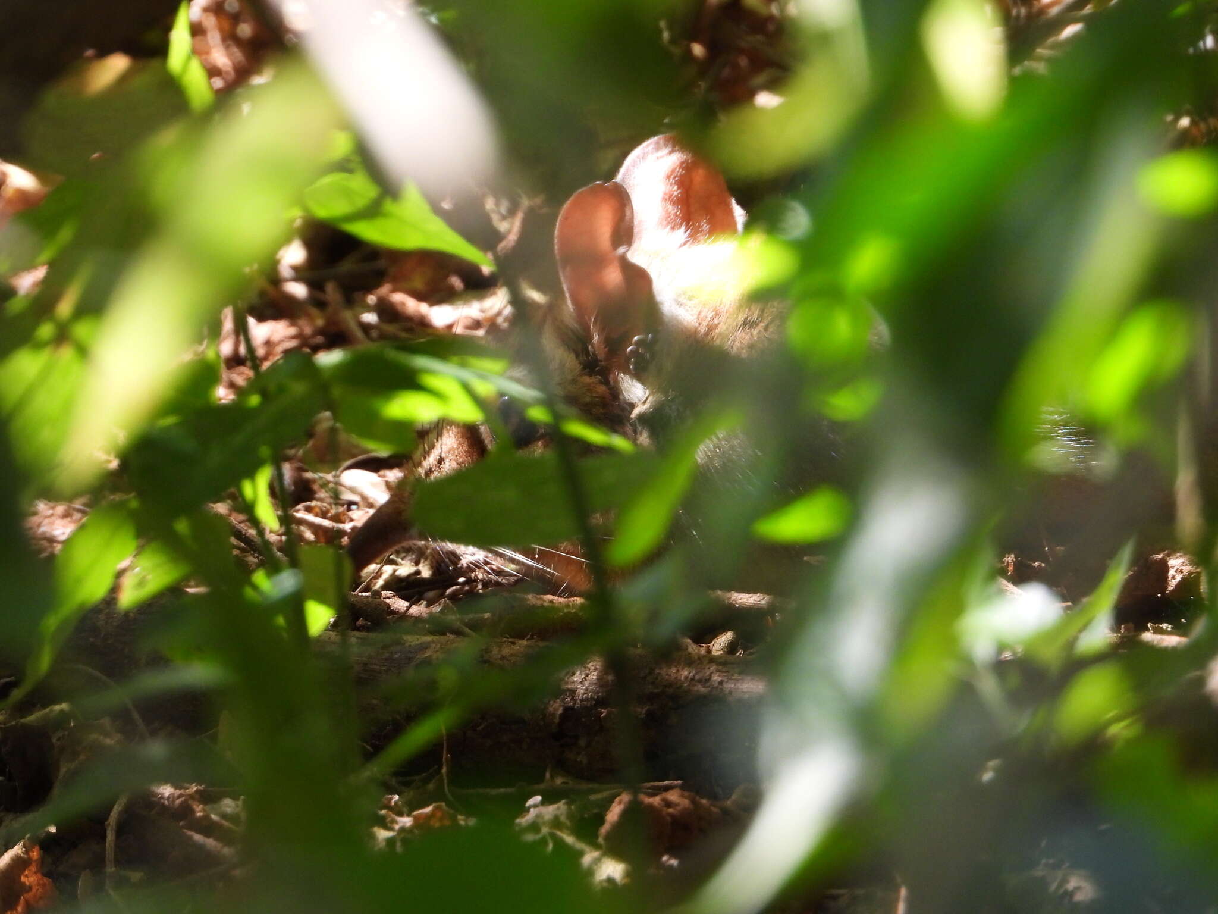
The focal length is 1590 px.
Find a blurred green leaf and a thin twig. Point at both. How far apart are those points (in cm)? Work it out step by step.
Blurred green leaf: pixel (195, 256), depth ≈ 32.9 cm
Thin twig: pixel (596, 563), depth ≈ 34.7 cm
Difference across the image ≈ 10.5 cm
Depth difference = 34.7 − 32.9 = 1.8 cm
Distance = √(difference across the image² + depth difference²) = √(10.5² + 1.8²) = 10.7 cm
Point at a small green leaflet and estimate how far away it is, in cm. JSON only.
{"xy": [385, 216], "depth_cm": 47.2}
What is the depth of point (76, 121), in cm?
41.0
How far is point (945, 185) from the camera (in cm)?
26.2
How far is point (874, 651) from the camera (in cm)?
27.0
